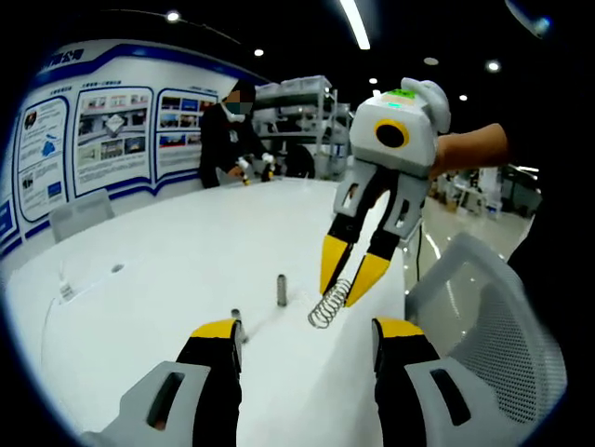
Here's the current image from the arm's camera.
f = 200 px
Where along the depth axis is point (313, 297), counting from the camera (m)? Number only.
0.327
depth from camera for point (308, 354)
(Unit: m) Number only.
0.218
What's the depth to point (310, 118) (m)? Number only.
2.101
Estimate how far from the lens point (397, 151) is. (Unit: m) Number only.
0.135
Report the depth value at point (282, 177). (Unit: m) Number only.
1.787
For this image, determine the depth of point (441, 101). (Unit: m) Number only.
0.101
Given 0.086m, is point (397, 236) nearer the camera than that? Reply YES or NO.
NO
